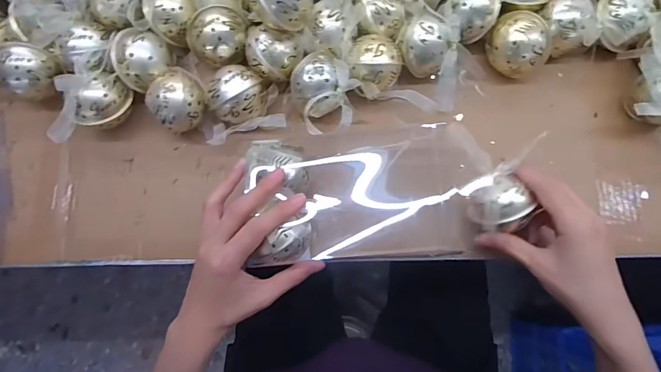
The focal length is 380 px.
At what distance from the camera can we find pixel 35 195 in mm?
391

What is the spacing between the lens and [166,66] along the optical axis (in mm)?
385

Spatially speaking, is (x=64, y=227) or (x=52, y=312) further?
(x=52, y=312)

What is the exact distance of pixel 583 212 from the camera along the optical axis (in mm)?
298

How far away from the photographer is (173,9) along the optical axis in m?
0.380

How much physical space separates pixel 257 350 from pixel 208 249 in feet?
0.963

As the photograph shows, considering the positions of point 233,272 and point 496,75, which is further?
point 496,75

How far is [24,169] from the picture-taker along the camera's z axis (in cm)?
39.5

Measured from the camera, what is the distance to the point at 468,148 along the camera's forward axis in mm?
336

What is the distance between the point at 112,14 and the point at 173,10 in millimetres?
57

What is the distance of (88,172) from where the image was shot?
39.7 centimetres

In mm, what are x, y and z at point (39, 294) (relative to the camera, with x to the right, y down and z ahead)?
(-858, 321, 1148)

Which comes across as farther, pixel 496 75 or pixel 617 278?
pixel 496 75

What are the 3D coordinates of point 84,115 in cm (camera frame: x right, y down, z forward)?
(-22.8, -6.5, 36.5)

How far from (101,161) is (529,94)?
17.79 inches

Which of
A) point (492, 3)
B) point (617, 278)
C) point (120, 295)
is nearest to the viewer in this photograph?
point (617, 278)

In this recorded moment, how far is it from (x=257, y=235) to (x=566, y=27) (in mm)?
348

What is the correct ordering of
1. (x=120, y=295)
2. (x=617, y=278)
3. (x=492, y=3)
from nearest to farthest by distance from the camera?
(x=617, y=278), (x=492, y=3), (x=120, y=295)

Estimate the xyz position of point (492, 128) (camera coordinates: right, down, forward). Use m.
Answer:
(0.169, -0.059, 0.396)

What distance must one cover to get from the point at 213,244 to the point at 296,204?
3.03 inches

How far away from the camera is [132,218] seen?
383 mm

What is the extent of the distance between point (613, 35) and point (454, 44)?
15.8 centimetres

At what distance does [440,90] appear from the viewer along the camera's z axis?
1.263 feet
